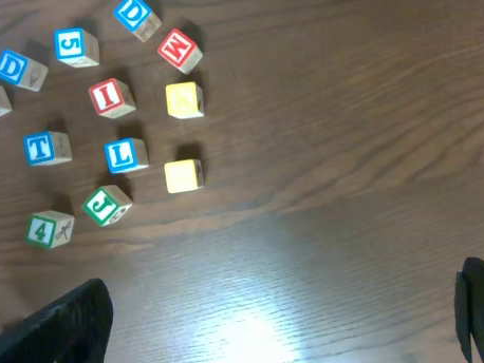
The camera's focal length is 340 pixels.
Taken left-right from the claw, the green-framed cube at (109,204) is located 170 millimetres left.
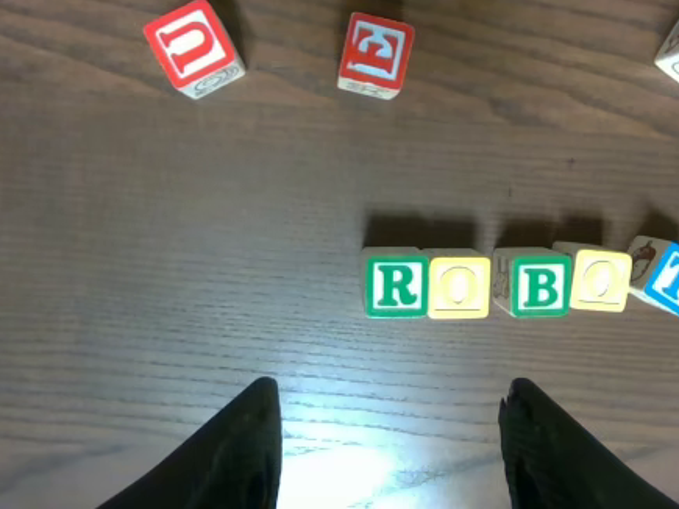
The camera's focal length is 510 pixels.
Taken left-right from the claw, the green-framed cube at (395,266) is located 4 millimetres right.
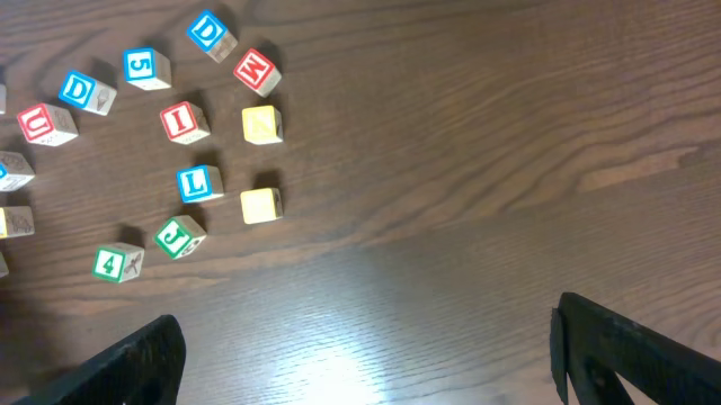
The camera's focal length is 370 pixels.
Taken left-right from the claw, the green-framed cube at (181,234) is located 170 millimetres left.
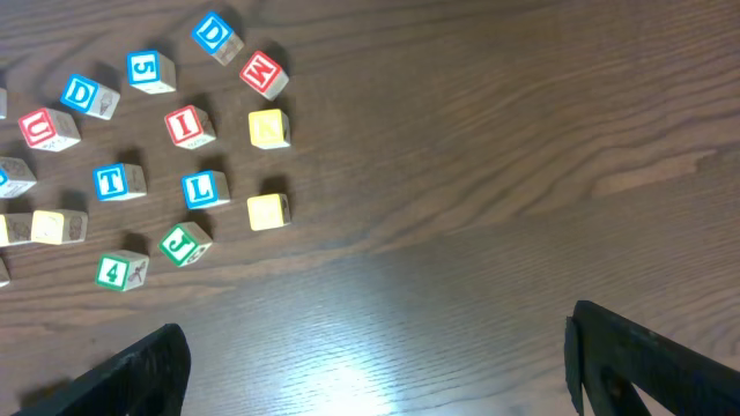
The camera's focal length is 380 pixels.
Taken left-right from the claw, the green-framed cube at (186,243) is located 170 millimetres left.
